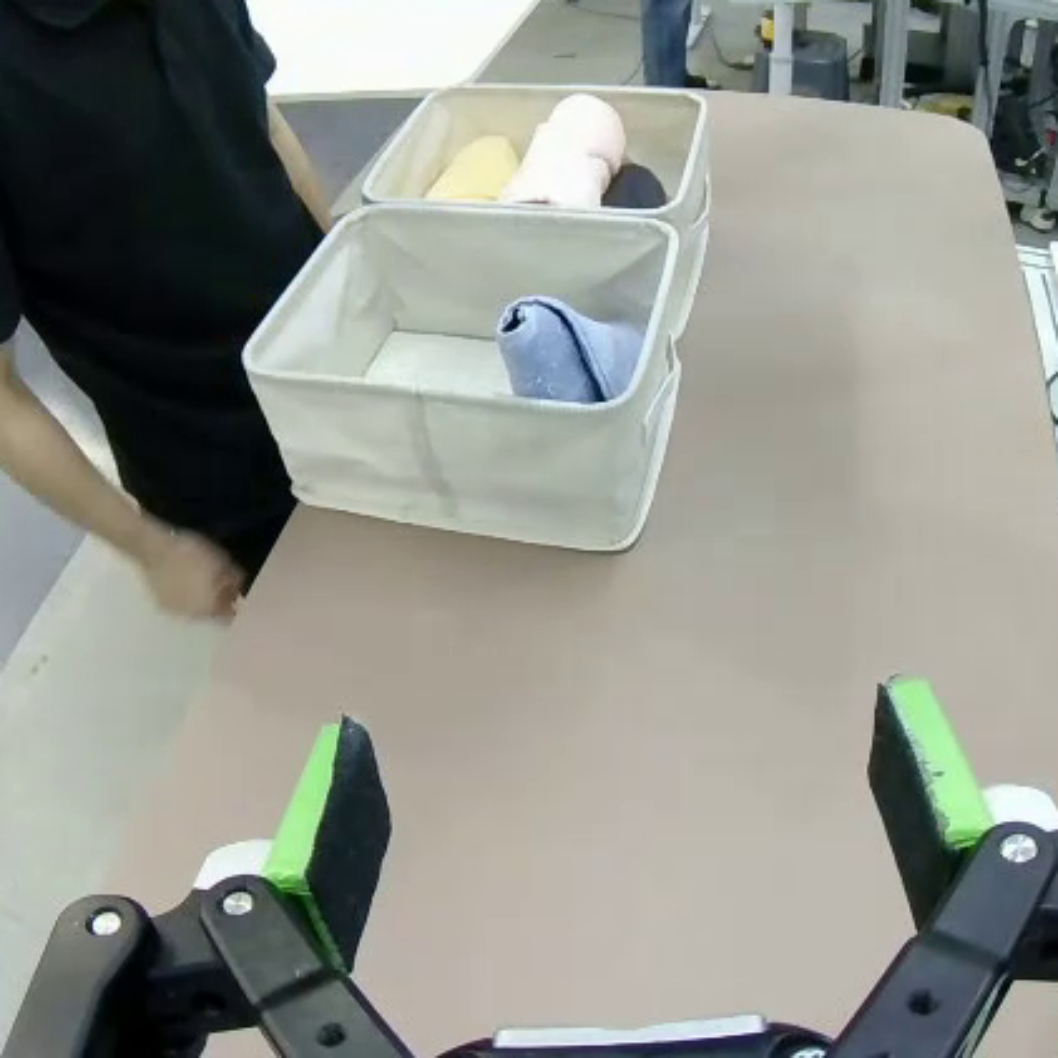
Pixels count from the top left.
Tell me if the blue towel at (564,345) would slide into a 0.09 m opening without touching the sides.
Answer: yes
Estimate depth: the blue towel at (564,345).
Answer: 0.560 m
